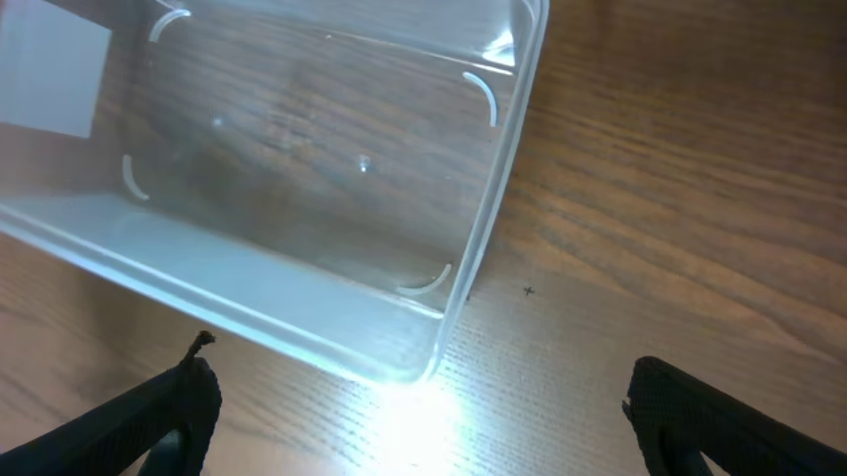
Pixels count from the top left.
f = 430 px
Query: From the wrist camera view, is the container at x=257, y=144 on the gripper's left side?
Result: Yep
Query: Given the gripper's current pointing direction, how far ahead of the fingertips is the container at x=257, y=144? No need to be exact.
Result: Approximately 9 inches
